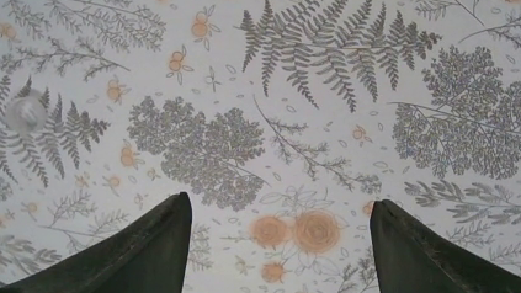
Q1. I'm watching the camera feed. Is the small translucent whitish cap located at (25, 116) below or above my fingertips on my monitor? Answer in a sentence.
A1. In the picture, the small translucent whitish cap located at (25, 116) is above the fingertips.

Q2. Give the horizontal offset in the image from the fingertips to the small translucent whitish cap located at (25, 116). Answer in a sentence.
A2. The sideways correction needed to align the end effector with the small translucent whitish cap located at (25, 116) is 23.5 centimeters left.

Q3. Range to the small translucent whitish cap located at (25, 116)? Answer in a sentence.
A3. The distance between the lens and the small translucent whitish cap located at (25, 116) is 43.5 centimeters.

